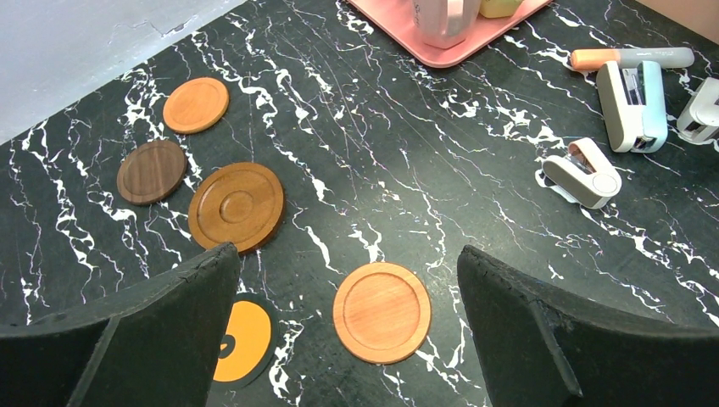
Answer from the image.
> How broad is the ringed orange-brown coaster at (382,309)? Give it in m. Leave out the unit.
0.09
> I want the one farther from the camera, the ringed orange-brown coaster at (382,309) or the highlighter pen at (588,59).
highlighter pen
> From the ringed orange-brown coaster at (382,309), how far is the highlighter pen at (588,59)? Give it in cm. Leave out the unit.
35
